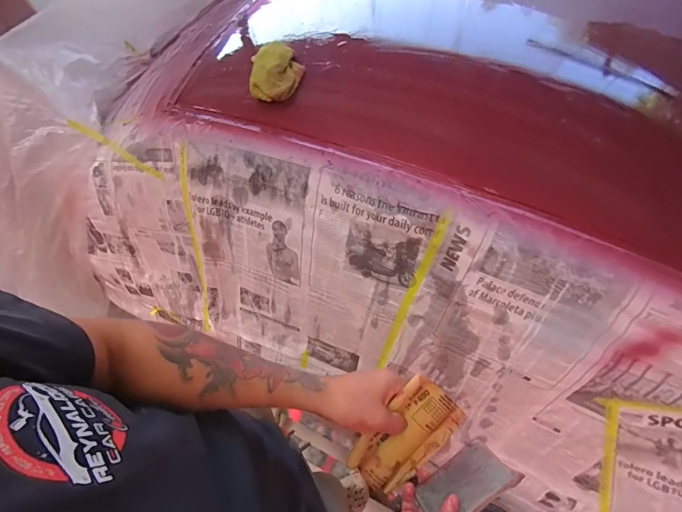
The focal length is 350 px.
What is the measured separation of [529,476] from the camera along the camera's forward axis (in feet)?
2.67

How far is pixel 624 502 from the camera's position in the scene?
28.67 inches

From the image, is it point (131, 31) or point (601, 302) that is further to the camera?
point (131, 31)

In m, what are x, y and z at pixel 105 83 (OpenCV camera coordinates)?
(-0.675, -0.494, 1.010)

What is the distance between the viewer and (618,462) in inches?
27.65

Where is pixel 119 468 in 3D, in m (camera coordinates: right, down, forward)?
(-0.129, 0.124, 0.205)

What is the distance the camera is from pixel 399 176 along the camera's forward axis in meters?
0.63

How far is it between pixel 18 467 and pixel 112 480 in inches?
1.81

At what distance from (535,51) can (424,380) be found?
7.731 ft

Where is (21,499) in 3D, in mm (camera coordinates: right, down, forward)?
(-146, 112, 161)

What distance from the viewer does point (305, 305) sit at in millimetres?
823

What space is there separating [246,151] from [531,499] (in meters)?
1.04

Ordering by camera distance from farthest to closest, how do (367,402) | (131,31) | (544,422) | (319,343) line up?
(131,31) > (319,343) > (544,422) > (367,402)

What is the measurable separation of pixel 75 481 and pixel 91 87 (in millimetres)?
1091

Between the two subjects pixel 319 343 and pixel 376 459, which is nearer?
pixel 376 459

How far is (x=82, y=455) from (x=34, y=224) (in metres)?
1.20

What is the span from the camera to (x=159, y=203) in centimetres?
84.6

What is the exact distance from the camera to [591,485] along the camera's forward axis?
2.468 ft

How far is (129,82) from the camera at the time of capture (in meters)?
1.03

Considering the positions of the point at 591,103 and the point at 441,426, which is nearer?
the point at 441,426

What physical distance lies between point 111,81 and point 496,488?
129.2cm

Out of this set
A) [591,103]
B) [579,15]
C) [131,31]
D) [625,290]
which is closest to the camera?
[625,290]

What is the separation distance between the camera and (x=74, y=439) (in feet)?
0.65
